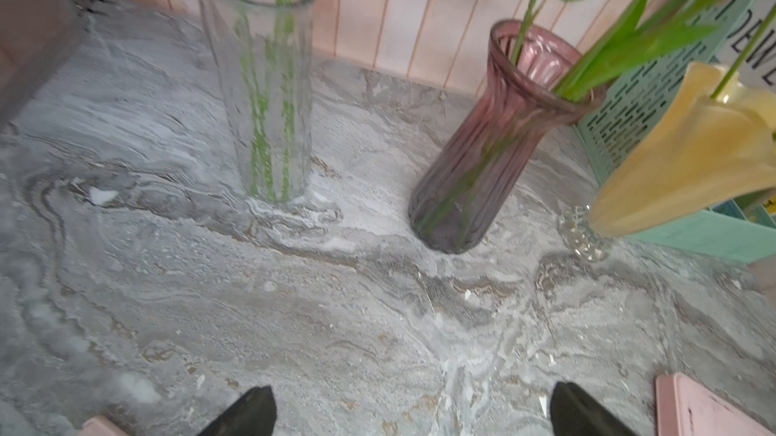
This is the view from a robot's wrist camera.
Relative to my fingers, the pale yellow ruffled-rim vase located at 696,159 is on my right.
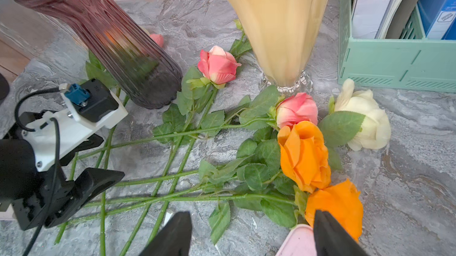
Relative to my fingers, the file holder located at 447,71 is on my right.
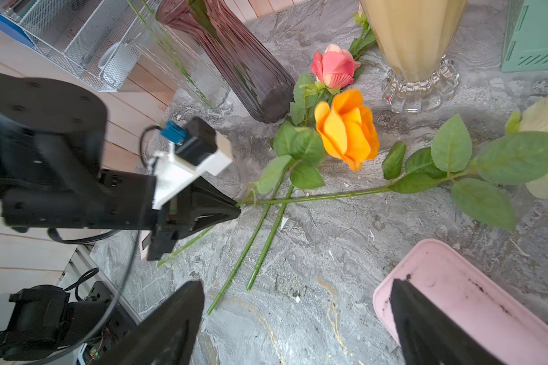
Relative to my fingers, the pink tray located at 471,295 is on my right.
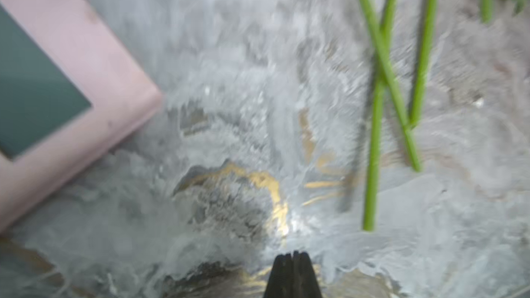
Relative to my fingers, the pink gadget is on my left.
